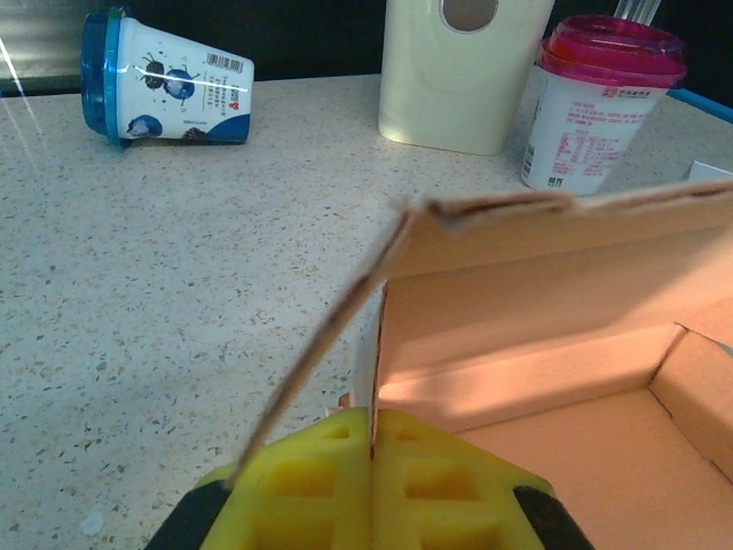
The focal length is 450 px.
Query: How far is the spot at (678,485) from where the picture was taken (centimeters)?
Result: That's 17.7 cm.
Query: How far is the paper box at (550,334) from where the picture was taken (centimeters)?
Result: That's 14.6 cm.
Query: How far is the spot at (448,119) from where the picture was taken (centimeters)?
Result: That's 37.7 cm.
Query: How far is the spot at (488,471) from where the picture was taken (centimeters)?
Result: That's 6.7 cm.
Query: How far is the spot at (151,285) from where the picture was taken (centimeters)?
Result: That's 24.7 cm.
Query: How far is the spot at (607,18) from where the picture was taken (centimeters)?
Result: That's 31.6 cm.
